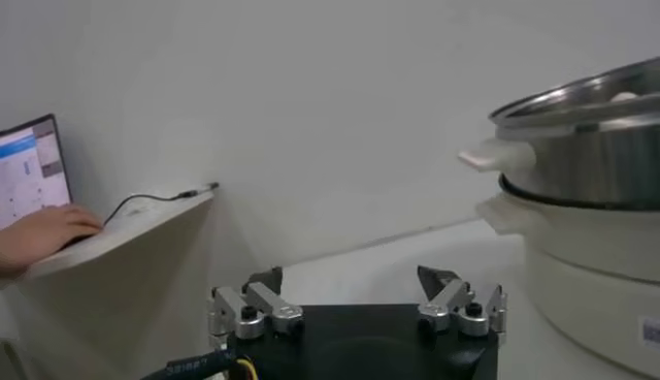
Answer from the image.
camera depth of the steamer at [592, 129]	223 mm
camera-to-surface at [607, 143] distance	218 mm
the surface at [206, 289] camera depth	814 mm
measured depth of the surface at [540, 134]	258 mm
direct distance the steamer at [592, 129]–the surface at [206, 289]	807 mm
